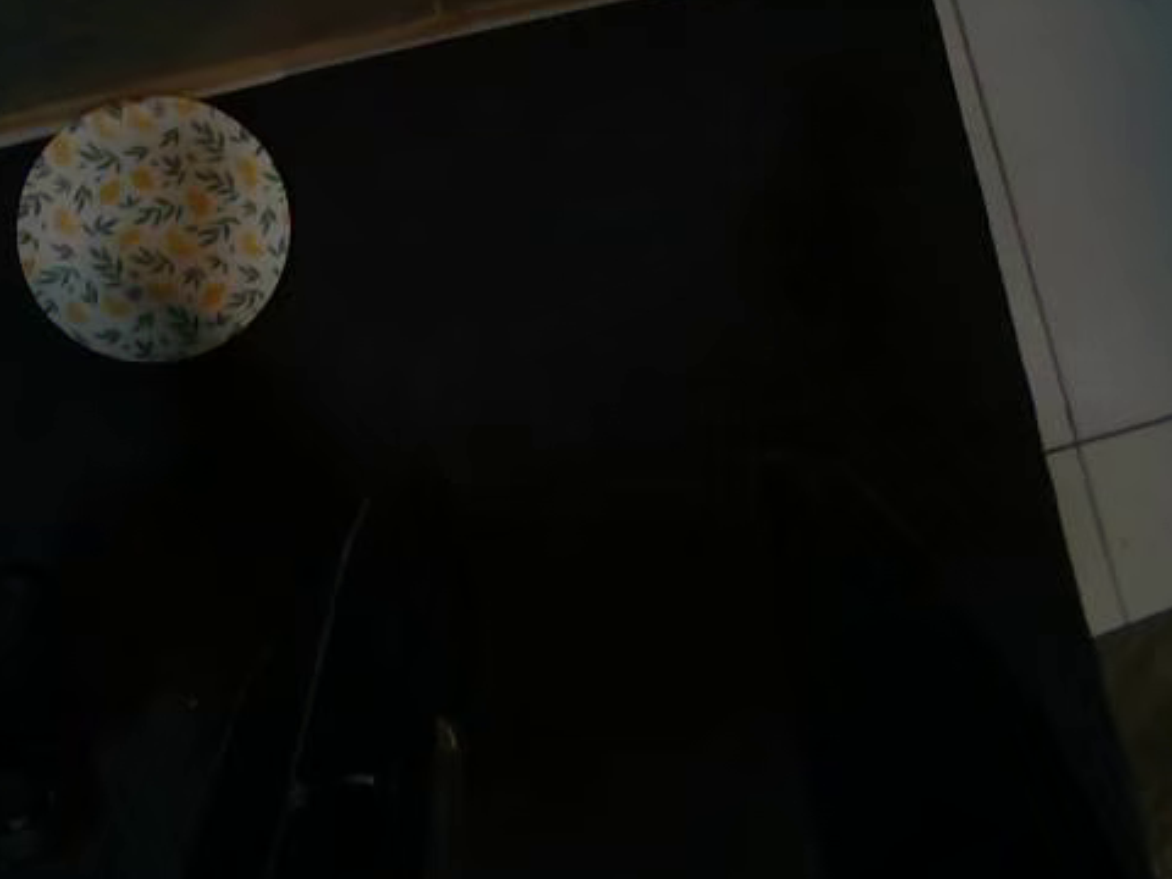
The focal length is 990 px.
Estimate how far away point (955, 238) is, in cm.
72.7
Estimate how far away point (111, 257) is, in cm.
69.7
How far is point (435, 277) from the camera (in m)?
0.704
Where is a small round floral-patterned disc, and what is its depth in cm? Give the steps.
Location: (152, 203)
Endpoints: (18, 229), (289, 229)
Apparent size = 289 - 18 = 271 px
Real size ~ 19.0 cm
Depth = focal length * real size / apparent size = 990 * 19.0 / 271 = 69.4 cm
